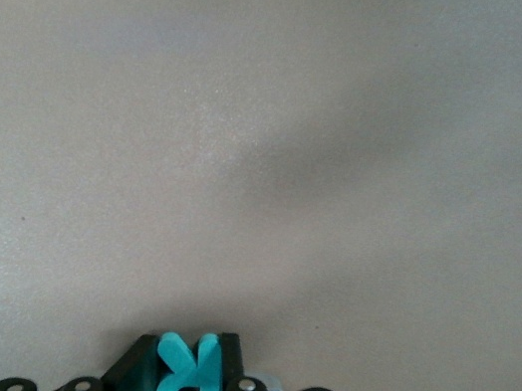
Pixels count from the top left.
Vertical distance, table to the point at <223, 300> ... 0 inches
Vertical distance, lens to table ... 6 inches
